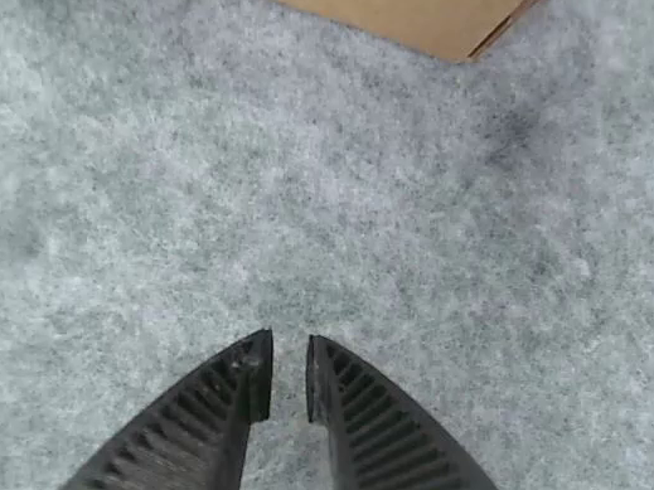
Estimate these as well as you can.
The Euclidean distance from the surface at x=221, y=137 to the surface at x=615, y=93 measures 160 mm.
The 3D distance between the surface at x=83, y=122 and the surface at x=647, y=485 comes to 251 mm.
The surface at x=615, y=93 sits 237 mm from the camera.
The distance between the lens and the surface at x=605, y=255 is 231 mm.
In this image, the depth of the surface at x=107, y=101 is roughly 197 mm.
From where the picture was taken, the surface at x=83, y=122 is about 196 mm away.
